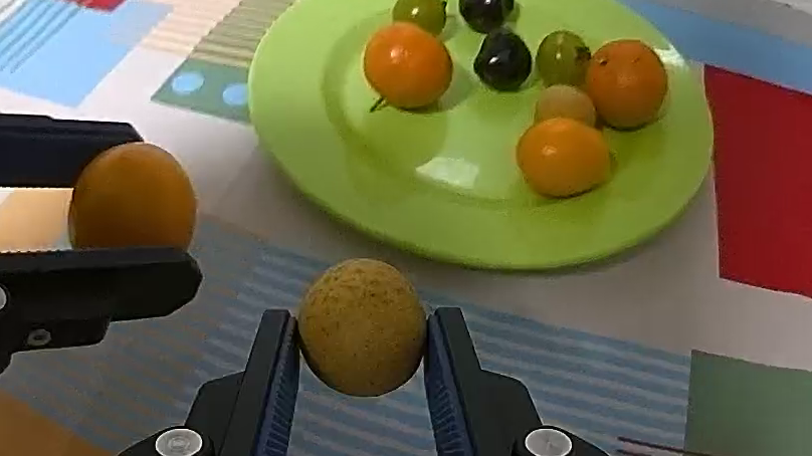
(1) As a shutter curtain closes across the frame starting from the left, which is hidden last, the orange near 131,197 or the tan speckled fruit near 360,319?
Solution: the tan speckled fruit
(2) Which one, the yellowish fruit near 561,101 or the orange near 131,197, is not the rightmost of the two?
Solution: the orange
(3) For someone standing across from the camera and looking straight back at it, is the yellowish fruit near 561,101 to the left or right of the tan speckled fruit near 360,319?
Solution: left
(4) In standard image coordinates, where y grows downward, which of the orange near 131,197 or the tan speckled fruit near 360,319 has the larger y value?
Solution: the tan speckled fruit
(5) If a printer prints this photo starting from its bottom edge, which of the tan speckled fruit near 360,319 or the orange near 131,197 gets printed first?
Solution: the tan speckled fruit
